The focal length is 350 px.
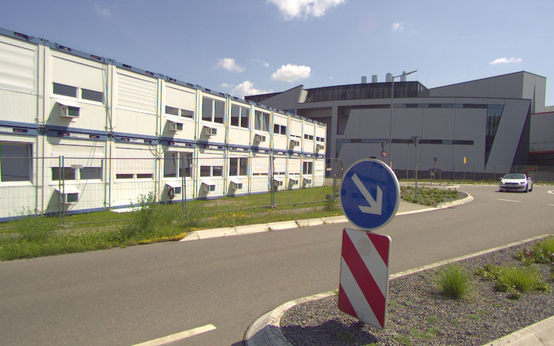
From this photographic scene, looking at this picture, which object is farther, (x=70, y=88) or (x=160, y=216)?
(x=70, y=88)

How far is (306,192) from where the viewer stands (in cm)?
2289

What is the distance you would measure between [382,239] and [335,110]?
62450 millimetres

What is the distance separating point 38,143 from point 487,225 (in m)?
13.7

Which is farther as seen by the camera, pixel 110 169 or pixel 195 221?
pixel 110 169

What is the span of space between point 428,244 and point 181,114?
12.7m

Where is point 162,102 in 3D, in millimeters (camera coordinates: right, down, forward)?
(-5156, -3059, 15467)

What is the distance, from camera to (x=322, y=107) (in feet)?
241

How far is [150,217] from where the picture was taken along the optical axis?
8149 mm

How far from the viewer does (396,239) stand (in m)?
7.66

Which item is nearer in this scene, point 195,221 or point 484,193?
point 195,221

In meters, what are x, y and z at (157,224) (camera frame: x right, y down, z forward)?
(-2.64, 1.10, 7.58)

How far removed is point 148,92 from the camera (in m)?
14.8

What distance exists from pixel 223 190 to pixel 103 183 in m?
7.52

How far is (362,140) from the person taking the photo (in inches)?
2596

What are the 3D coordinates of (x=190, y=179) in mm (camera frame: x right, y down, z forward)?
(-4318, 297, 17229)

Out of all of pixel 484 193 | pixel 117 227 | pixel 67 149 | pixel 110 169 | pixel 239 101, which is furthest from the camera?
pixel 484 193

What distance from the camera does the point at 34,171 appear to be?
10.9 m

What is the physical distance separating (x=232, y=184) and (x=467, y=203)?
38.5 feet

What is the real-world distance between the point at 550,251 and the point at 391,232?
311 cm

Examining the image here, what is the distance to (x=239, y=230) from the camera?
8.21m

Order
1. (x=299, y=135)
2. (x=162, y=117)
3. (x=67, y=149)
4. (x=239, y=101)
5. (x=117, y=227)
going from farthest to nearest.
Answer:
(x=299, y=135) > (x=239, y=101) > (x=162, y=117) > (x=67, y=149) > (x=117, y=227)

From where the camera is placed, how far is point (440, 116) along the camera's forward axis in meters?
62.5
